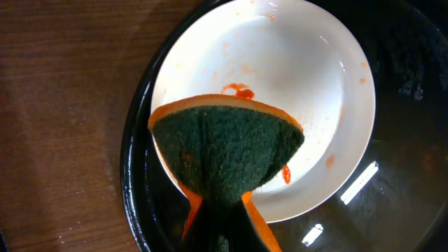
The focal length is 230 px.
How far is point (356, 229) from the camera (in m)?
0.24
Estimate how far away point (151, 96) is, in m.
0.18
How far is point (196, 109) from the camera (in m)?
0.07
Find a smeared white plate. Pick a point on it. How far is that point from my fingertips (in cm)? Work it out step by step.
Where the fingertips would meet: at (222, 207), depth ~ 9.5 cm
Smeared white plate: at (274, 45), depth ~ 18.9 cm
Ahead = object depth - fingertip depth = 18.9 - 9.5 = 9.4 cm
Right of the fingertips ~ 4.3 cm
Down from the fingertips ~ -10.1 cm
Straight-line distance = sqrt(ahead**2 + right**2 + down**2) = sqrt(9.4**2 + 4.3**2 + (-10.1)**2) = 14.5 cm
